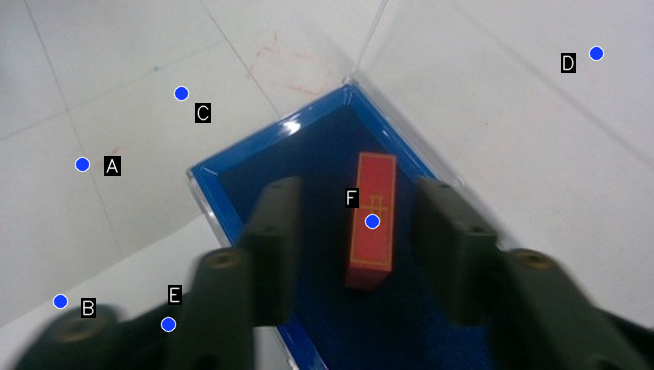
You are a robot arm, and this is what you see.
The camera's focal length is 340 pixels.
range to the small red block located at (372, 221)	9 centimetres
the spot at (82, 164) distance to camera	16 centimetres
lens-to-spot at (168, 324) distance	6 centimetres
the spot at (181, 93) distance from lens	18 centimetres
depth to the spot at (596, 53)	18 centimetres
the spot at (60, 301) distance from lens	13 centimetres
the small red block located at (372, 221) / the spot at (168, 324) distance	5 centimetres
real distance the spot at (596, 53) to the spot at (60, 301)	29 centimetres
